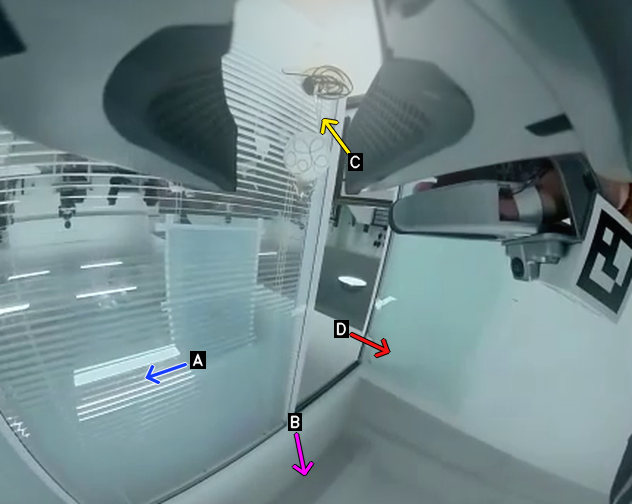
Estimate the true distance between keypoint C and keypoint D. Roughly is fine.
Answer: Around 1.7 metres, point to point.
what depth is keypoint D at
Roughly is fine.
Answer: The depth is 1.7 metres.
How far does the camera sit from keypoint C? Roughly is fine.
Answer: Keypoint C sits about 0.8 metres away.
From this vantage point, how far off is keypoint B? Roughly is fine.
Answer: It's roughly 1.4 metres from the lens.
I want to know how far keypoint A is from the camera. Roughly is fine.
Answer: 0.5 metres.
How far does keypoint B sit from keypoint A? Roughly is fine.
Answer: 2.0 metres
